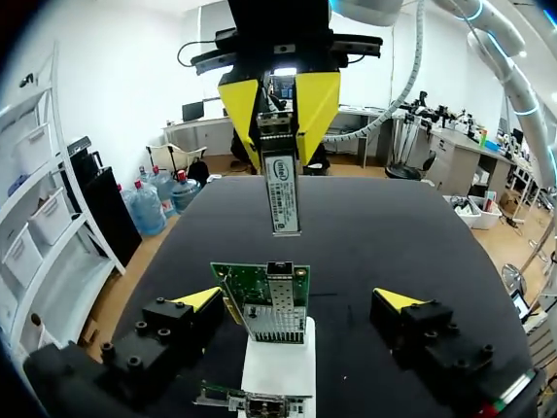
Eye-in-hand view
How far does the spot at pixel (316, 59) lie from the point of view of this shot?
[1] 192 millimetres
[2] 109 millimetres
2
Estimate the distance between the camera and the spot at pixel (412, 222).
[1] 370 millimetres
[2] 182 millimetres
1
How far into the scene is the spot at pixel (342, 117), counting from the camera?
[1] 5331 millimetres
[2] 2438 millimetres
2
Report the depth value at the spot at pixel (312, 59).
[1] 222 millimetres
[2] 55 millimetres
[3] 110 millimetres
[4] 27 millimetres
3
